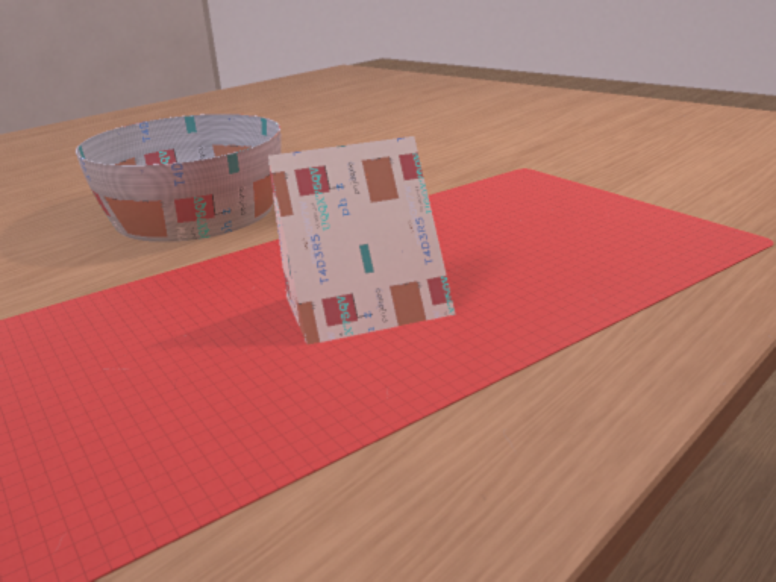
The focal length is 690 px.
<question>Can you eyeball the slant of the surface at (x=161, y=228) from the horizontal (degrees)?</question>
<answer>72</answer>
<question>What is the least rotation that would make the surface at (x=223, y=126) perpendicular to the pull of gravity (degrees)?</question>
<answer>84</answer>
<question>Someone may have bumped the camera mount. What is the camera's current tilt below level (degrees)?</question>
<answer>27</answer>
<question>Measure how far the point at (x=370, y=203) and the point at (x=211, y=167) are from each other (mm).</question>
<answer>182</answer>
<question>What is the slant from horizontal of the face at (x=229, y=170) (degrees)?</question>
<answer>84</answer>
